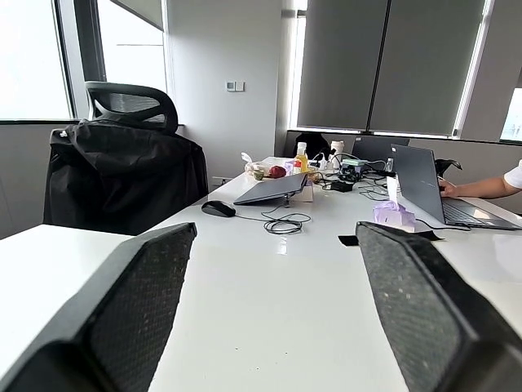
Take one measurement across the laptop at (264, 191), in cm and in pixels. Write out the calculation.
Actual span ≈ 24.0 cm
Opposite edges: (239, 197), (305, 183)
Apparent span = √((305 - 239)² + (197 - 183)²) = 67 px
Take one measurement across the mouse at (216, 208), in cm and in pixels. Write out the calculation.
Actual span ≈ 10.4 cm
Opposite edges: (202, 205), (235, 212)
Apparent span = √((235 - 202)² + (212 - 205)²) = 34 px
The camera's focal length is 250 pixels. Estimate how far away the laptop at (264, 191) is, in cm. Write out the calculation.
Distance from the camera = focal length · actual span / apparent span = 250 · 24.0 / 67 = 89.6 cm
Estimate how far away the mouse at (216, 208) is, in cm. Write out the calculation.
Distance from the camera = focal length · actual span / apparent span = 250 · 10.4 / 34 = 76.5 cm
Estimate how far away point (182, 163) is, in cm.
77.7
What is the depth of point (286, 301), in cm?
39.1
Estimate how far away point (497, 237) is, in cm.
70.1
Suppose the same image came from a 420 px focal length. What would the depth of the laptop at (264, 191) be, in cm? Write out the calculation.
Distance from the camera = focal length · actual span / apparent span = 420 · 24.0 / 67 = 150.4 cm
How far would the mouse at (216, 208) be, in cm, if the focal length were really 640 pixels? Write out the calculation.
Distance from the camera = focal length · actual span / apparent span = 640 · 10.4 / 34 = 195.8 cm
